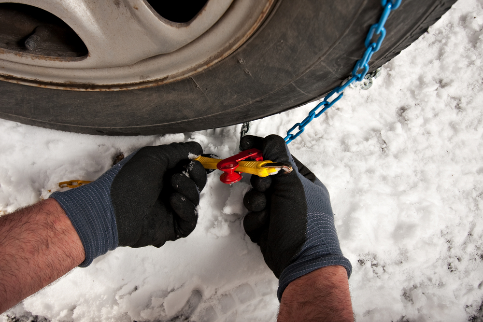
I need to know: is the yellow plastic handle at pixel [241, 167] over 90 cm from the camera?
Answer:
nope
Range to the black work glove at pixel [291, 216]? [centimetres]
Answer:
43.9 cm from the camera.
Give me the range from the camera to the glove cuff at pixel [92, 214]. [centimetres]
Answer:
It's roughly 39.3 cm from the lens.
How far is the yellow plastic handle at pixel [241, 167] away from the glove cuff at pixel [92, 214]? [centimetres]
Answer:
Around 18.1 cm.
